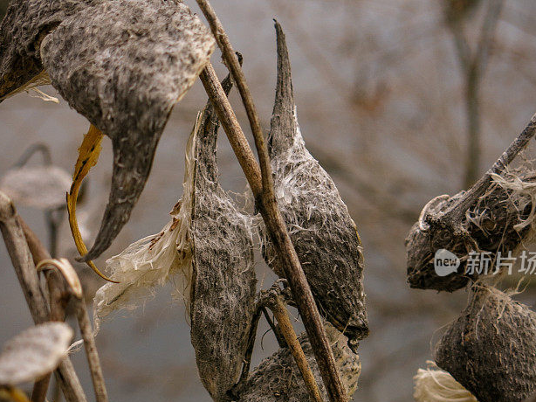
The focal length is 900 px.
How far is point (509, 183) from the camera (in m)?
0.278
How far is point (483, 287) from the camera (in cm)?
29.2
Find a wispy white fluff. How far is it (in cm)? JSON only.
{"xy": [152, 255], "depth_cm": 26.8}
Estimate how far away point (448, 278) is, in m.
0.293
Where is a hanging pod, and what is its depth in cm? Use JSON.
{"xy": [220, 271], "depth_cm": 25.7}
